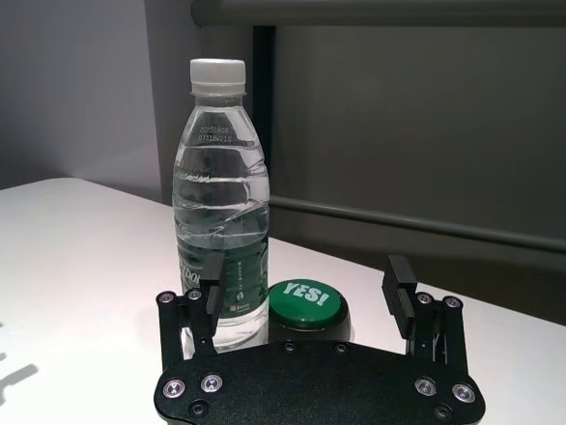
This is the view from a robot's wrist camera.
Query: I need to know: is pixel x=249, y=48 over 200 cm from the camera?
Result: no
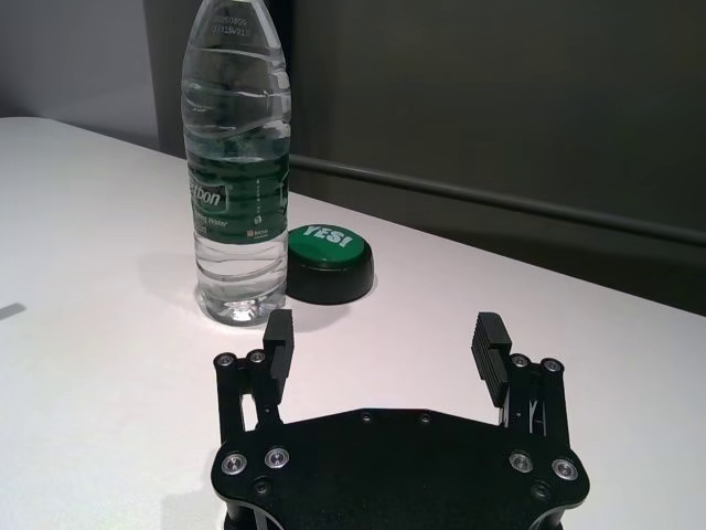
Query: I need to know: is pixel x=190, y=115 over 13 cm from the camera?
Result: yes
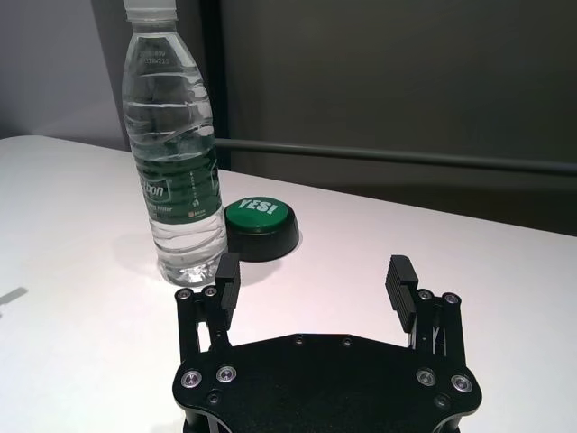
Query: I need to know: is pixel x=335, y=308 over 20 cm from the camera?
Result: yes
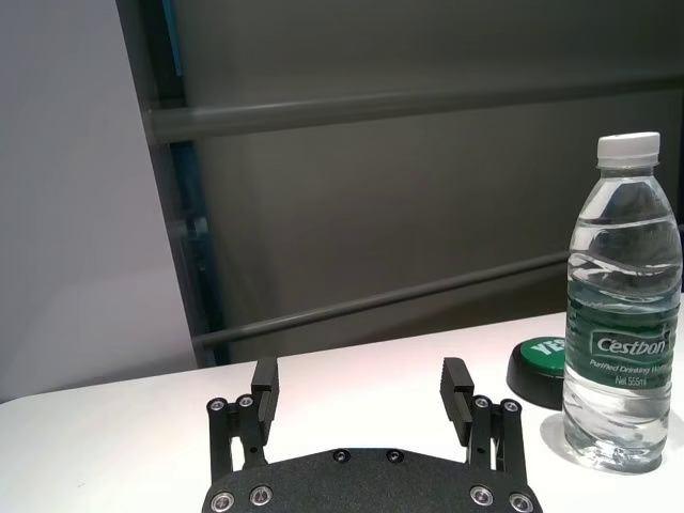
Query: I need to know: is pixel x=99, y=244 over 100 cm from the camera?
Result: no
